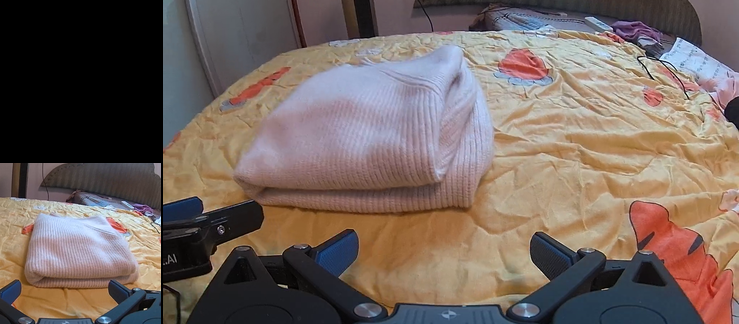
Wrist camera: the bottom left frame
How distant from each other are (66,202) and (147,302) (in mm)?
1443

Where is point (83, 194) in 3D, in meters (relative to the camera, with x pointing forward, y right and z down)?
(1.303, 0.035, -0.494)

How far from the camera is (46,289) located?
8.51 inches

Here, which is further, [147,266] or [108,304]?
[147,266]

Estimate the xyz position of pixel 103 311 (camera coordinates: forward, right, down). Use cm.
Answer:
(20.1, 4.0, 11.1)

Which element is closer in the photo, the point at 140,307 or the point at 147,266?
the point at 140,307

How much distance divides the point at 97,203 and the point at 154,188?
130.8 cm

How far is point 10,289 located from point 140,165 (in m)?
1.991

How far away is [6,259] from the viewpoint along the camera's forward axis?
0.823 feet

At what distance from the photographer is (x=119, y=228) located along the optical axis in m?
0.555

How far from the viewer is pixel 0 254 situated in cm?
25.9

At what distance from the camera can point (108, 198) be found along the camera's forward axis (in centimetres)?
148.5

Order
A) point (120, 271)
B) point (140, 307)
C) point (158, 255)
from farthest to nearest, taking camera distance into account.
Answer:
point (158, 255) > point (120, 271) > point (140, 307)

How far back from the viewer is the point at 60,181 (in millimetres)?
1382

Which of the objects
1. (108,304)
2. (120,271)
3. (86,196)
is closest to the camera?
(108,304)

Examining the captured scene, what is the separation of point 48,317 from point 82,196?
3.992 ft

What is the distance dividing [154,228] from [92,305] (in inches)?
27.09

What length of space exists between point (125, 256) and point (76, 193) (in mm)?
1276

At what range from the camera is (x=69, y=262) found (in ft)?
0.740

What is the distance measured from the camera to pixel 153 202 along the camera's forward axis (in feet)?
6.051

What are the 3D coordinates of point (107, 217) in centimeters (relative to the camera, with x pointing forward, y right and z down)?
(66.9, 13.5, -13.3)

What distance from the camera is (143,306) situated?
88 mm

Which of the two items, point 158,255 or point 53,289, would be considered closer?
point 53,289
